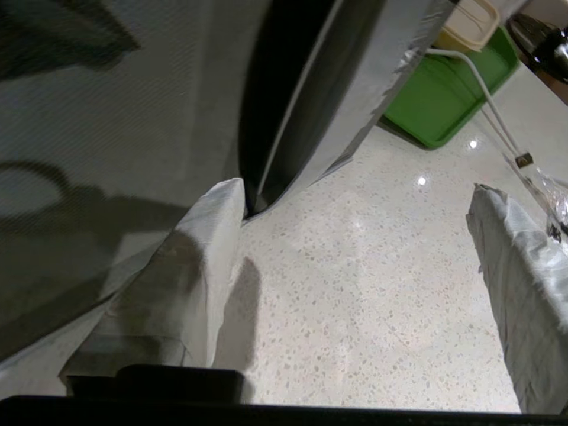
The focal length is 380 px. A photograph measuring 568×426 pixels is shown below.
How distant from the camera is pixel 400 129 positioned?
1.379ft

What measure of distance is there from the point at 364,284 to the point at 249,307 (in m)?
0.097

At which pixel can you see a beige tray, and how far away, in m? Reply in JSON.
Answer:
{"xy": [468, 24], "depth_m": 0.520}

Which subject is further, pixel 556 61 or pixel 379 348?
pixel 556 61

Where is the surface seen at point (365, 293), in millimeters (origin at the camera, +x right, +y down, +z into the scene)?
(66, 65, 301)

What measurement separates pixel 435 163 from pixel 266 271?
0.805 feet

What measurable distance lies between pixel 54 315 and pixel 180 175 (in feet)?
0.358

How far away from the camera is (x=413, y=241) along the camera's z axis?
0.342 m

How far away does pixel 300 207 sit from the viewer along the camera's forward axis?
12.54 inches

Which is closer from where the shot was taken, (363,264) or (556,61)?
(363,264)

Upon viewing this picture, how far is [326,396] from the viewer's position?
25.2cm

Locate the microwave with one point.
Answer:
[90,148]

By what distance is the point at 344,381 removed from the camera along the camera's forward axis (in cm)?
26.1

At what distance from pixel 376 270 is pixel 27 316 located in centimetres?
23.4

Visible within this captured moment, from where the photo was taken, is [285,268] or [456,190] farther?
[456,190]

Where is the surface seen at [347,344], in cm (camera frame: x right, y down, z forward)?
(4.7, 9.6, 27.6)

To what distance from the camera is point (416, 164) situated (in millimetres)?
398

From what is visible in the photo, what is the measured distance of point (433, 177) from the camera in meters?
0.396

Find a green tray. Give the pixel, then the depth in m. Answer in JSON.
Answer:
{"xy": [445, 100], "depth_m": 0.483}

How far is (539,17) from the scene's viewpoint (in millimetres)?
1322
